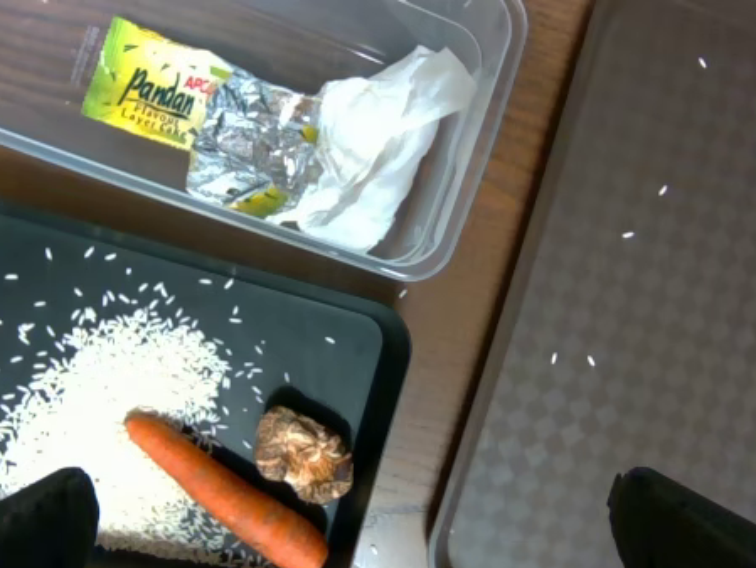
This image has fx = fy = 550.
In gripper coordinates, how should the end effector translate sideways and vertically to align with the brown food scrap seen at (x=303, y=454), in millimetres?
30 to the left, 137 down

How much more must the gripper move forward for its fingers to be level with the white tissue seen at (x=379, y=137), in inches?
8.8

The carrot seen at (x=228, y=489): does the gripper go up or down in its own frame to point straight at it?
down

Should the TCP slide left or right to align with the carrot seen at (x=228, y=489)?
left

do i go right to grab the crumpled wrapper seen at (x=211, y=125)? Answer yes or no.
No

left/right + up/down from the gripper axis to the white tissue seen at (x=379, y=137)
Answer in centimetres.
1.2 to the right, 2.5 up

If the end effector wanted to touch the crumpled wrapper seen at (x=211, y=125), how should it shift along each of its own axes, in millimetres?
79 to the left, 29 up, 234 forward

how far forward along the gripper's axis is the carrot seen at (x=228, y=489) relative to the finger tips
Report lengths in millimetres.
157

